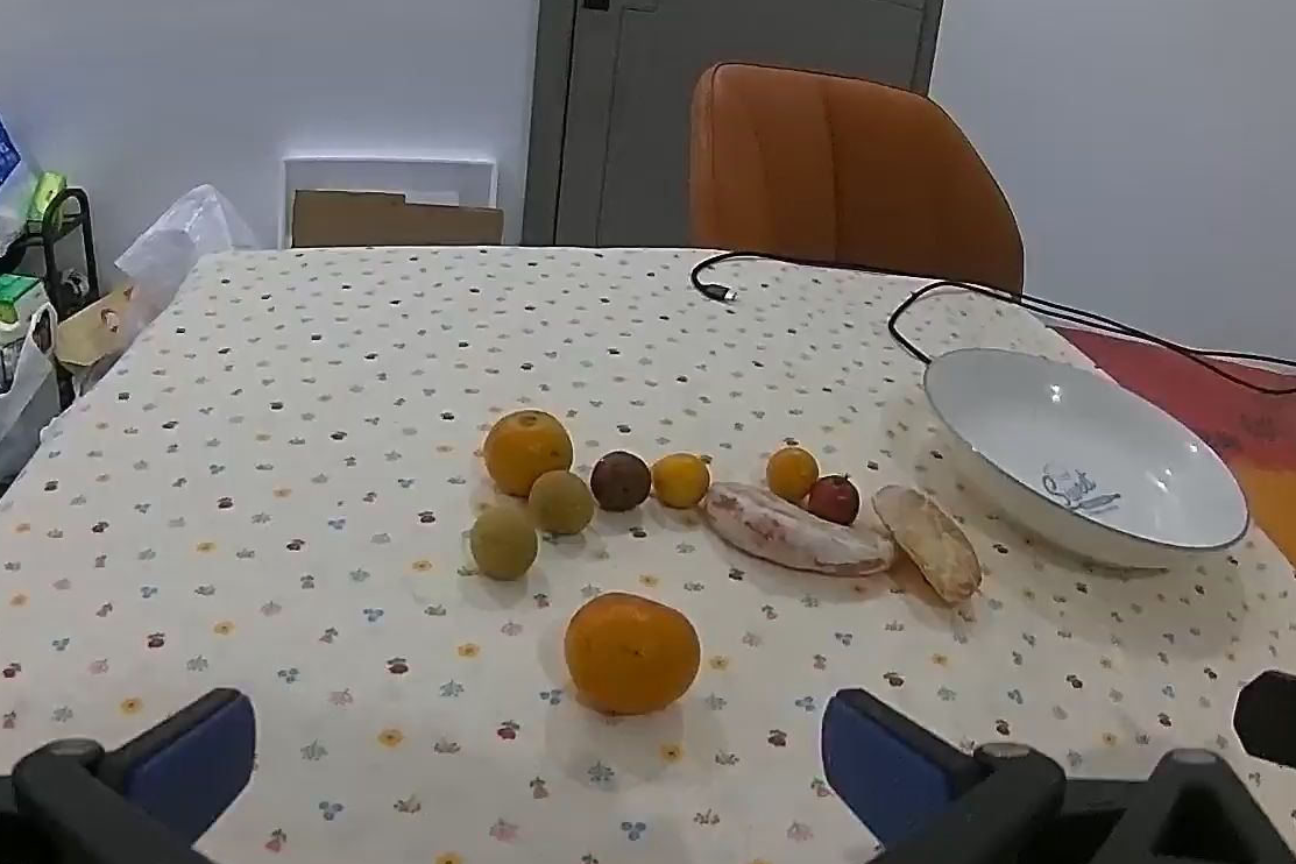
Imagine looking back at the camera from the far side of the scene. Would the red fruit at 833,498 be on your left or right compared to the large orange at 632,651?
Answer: Left
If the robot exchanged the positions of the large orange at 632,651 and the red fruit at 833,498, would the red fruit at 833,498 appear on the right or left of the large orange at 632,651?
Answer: Left
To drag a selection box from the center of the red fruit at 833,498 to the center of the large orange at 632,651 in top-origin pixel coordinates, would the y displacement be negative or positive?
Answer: Positive
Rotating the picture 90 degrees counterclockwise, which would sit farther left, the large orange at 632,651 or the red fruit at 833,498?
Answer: The red fruit
